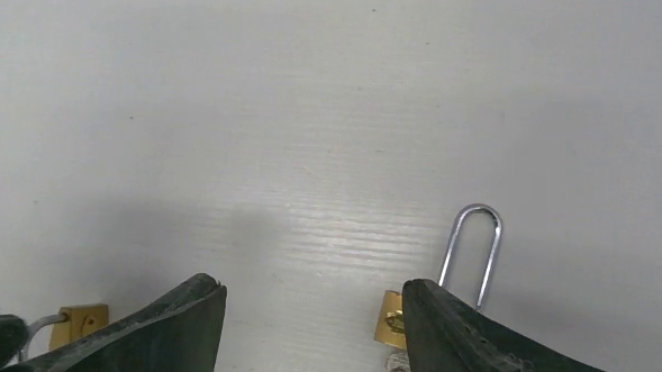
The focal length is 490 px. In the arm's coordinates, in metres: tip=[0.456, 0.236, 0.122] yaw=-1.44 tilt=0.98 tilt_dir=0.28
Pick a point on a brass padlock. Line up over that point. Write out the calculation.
Brass padlock: at (390, 325)
Going straight down, the gripper lands at: (358, 281)
Error right in the picture ≈ 0.017 m
Error up in the picture ≈ -0.021 m
Picture right, in the arm's axes = (cos(yaw), sin(yaw)) = (cos(-1.44), sin(-1.44)) = (0.130, -0.991)
Picture up, in the arm's axes = (-sin(yaw), cos(yaw)) = (0.991, 0.130)
Move = error right × picture right + error up × picture up = 0.017 × (0.130, -0.991) + (-0.021) × (0.991, 0.130) = (-0.019, -0.020) m
Goal = tip + move = (0.456, 0.236) + (-0.019, -0.020) = (0.437, 0.216) m
Length of the move = √((-0.019)² + (-0.020)²) = 0.028 m
Lined up already (within 0.02 m)? 0.028 ≥ 0.02, so no
